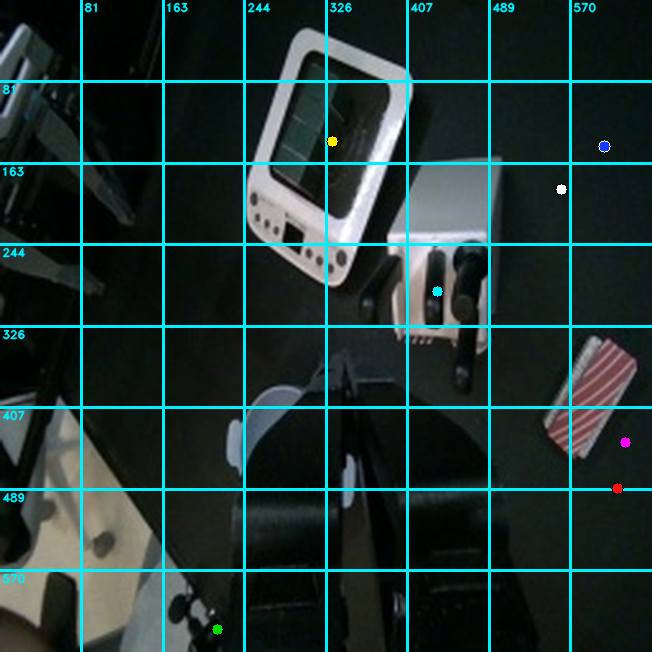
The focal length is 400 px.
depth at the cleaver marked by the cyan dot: 8.9 inches
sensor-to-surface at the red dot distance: 12.6 inches
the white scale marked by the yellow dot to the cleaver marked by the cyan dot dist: 9.1 inches
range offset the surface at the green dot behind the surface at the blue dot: 5.4 inches
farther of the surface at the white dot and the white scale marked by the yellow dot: the white scale marked by the yellow dot
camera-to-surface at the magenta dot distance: 12.6 inches
